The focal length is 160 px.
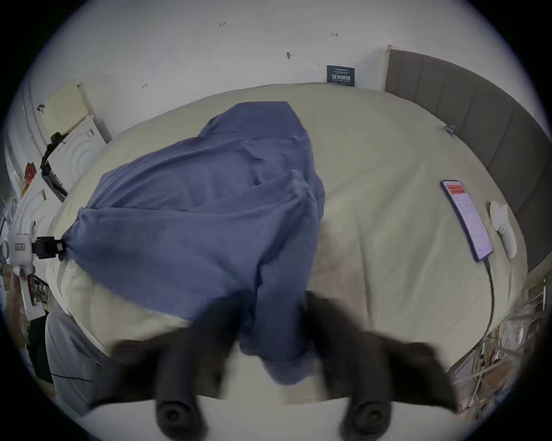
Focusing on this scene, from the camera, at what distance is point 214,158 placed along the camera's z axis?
1.018ft

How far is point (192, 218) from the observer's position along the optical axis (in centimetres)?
23.6

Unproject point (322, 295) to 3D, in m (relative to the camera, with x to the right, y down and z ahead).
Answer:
(0.044, 0.070, 0.140)

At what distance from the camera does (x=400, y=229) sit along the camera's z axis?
0.537ft

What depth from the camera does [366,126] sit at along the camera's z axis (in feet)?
0.965

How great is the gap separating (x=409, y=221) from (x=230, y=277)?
24.2cm

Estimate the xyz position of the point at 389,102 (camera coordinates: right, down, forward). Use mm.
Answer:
(443, -466, 423)

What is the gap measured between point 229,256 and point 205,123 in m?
0.404

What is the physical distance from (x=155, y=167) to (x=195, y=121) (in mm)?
235

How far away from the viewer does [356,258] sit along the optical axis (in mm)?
154

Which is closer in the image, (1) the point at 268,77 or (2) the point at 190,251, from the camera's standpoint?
(2) the point at 190,251

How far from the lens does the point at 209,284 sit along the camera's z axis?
7.35 inches

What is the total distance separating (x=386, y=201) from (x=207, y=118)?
1.743 feet

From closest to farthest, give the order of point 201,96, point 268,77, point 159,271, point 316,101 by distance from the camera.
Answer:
point 159,271 → point 316,101 → point 268,77 → point 201,96

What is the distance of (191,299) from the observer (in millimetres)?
177

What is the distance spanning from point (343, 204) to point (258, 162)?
0.170m

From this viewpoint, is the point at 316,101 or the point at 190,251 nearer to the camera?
the point at 190,251

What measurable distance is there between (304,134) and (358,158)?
124mm

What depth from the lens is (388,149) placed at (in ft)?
0.800

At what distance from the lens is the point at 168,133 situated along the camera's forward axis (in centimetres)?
41.7

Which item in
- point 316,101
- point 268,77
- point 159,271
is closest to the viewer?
point 159,271

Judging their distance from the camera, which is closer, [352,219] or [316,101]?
[352,219]

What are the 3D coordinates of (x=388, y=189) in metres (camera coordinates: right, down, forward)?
(0.161, -0.044, 0.196)
